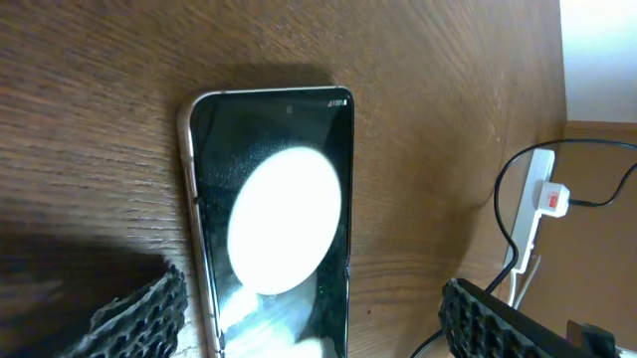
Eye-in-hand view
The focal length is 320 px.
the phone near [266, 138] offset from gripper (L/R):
1.6 cm left
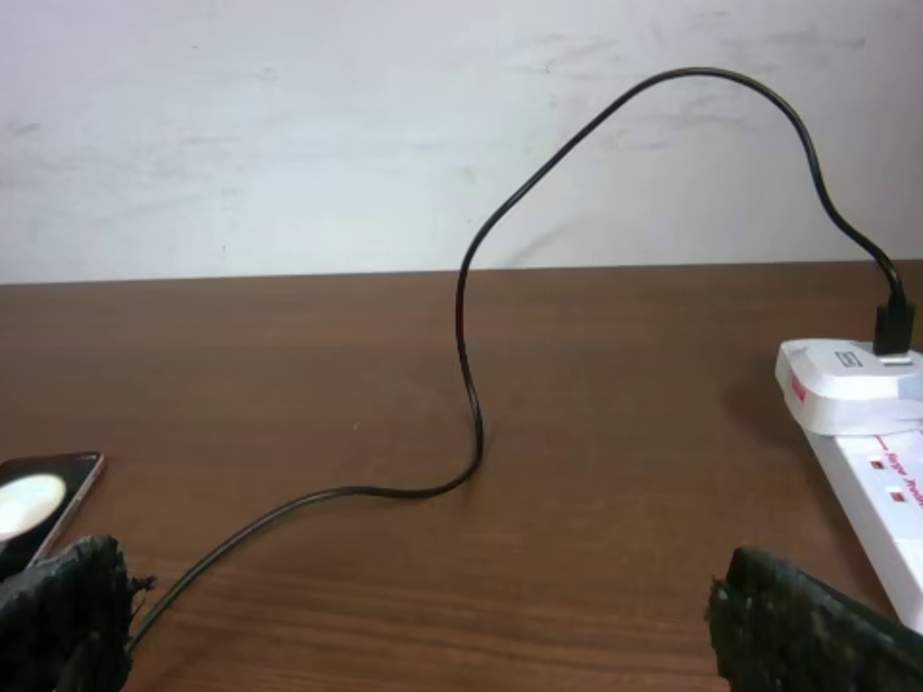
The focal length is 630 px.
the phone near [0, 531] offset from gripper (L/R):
25.1 cm left
